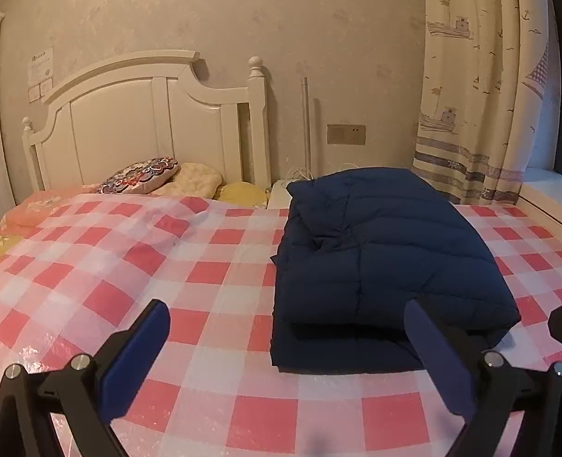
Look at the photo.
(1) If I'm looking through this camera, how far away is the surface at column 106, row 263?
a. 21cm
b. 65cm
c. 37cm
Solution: c
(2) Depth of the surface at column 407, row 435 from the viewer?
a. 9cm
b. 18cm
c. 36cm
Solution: b
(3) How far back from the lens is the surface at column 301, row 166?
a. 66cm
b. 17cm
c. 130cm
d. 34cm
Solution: c
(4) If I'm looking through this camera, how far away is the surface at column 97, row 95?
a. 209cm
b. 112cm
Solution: b
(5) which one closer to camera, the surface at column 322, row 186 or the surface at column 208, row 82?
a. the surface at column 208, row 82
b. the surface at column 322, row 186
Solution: b
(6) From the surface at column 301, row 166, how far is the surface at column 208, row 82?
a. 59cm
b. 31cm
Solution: a
